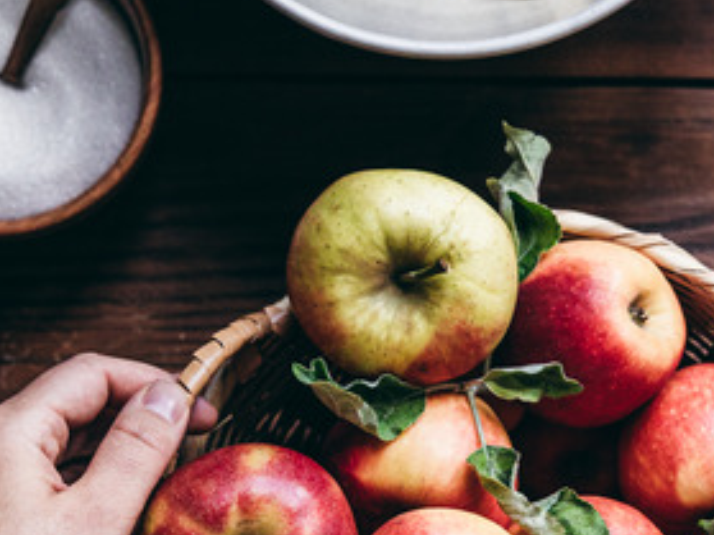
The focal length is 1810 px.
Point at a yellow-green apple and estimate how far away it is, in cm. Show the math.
Location: (403, 275)
Edges: (290, 247), (513, 303)
Apparent size = sqrt((513 - 290)^2 + (303 - 247)^2) = 230 px
True size: about 7.2 cm
Depth = focal length * true size / apparent size = 1810 * 7.2 / 230 = 56.7 cm
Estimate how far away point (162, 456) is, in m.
0.579
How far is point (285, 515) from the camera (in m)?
0.564
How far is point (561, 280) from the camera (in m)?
0.607
